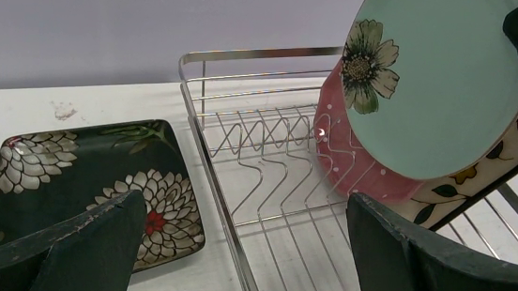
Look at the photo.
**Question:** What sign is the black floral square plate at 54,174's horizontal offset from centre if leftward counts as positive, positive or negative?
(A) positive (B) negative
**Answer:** A

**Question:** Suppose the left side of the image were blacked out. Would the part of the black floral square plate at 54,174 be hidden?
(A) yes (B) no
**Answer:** A

